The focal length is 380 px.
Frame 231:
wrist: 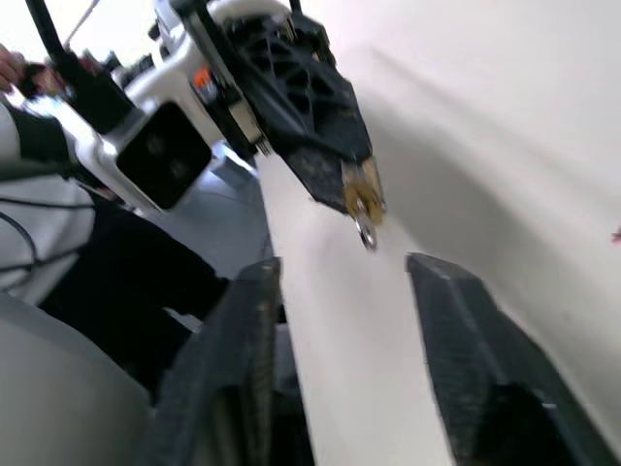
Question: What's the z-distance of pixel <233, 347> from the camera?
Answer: It's about 2.5 inches away.

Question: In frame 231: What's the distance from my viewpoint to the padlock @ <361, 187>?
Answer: Close to 3.9 inches.

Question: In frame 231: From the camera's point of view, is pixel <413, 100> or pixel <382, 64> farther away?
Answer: Pixel <382, 64>, by depth.

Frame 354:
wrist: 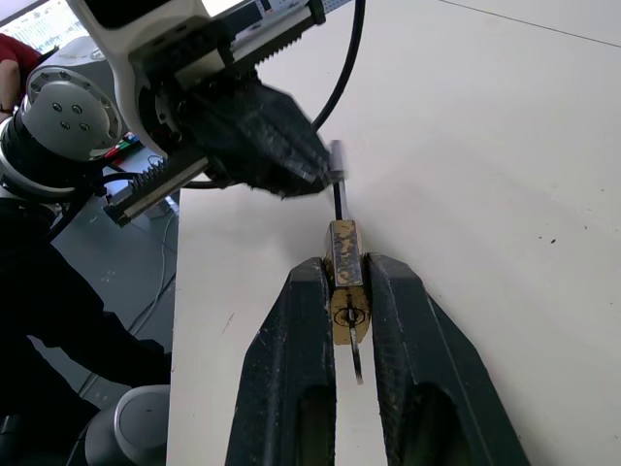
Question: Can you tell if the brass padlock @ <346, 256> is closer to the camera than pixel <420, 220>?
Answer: Yep

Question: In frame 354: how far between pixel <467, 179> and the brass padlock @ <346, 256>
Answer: About 6.5 inches, straight-line.

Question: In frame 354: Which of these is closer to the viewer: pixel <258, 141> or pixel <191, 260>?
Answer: pixel <258, 141>

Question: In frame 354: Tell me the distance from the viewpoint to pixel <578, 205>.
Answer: The depth is 7.3 inches.

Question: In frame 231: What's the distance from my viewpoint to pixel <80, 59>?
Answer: That's 4.7 inches.

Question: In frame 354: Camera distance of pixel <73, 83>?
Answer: 7.7 inches from the camera.

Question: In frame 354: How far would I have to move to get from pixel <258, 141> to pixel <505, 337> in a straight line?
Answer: My estimate is 5.1 inches.

